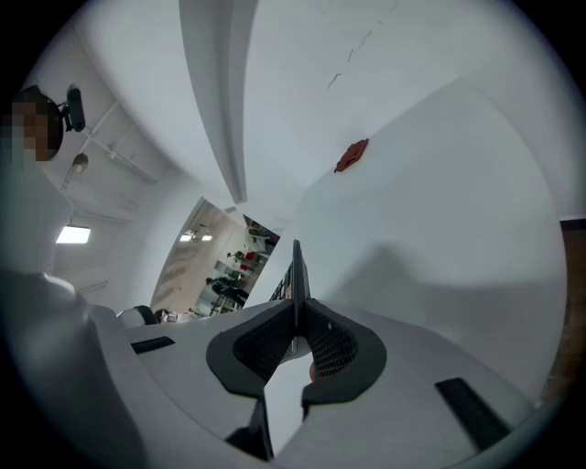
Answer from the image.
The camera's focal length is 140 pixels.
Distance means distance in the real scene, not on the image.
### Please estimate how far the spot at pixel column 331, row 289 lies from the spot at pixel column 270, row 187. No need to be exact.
1.14 meters

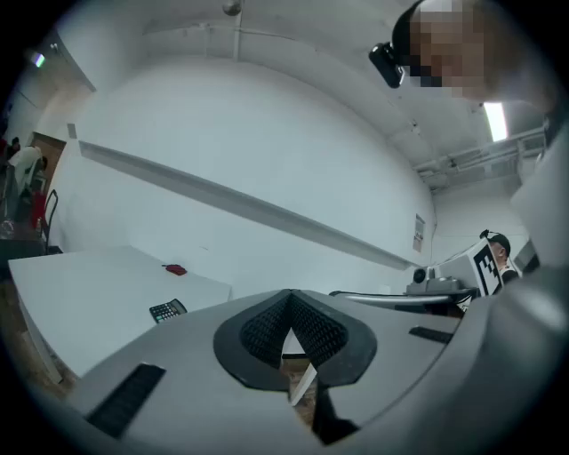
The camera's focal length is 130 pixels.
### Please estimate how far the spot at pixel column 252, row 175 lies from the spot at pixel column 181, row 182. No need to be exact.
0.55 meters

